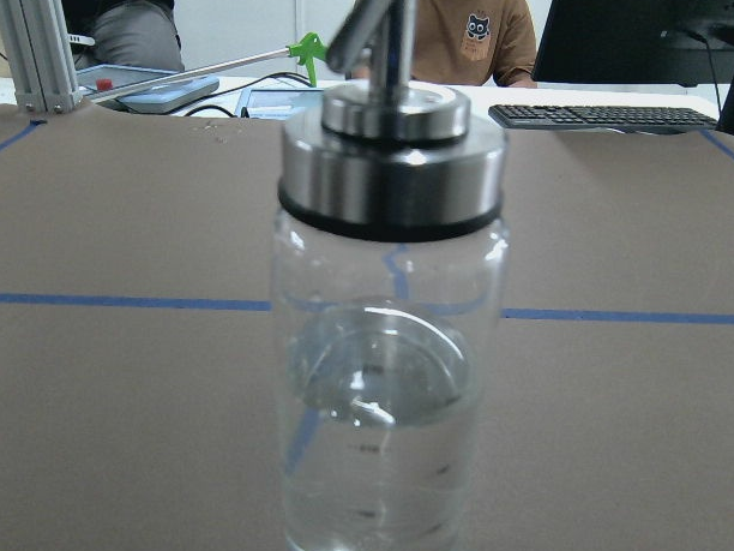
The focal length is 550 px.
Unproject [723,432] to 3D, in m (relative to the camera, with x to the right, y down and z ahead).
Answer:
(0.178, 0.078, 0.276)

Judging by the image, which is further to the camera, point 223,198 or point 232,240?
point 223,198

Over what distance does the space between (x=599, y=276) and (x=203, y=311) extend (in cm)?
27.5

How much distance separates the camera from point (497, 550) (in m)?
0.22

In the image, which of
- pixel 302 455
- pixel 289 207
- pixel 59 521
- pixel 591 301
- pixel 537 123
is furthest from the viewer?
pixel 537 123

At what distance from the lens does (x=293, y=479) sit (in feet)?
0.55

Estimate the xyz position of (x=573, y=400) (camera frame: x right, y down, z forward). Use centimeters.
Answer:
(10.8, 6.5, 29.1)

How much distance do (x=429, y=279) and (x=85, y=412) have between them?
0.21 m

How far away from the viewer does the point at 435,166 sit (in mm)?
120

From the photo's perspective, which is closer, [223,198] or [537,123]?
[223,198]

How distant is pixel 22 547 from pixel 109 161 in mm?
419

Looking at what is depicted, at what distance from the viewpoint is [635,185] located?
0.56 meters

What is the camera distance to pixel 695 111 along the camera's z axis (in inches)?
43.45

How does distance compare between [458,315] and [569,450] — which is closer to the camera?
[458,315]

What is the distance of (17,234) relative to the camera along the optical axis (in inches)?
16.22

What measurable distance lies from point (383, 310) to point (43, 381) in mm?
229

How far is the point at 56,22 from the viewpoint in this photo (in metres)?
0.60

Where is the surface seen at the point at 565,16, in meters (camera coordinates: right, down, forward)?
(0.265, -0.346, 0.743)

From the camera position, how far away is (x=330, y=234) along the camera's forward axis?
0.13 meters

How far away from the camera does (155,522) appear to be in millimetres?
219

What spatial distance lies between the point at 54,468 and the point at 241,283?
161mm

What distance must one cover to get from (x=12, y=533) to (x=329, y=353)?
168 mm

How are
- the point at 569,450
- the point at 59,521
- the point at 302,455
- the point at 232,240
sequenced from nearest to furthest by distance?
the point at 302,455 → the point at 59,521 → the point at 569,450 → the point at 232,240
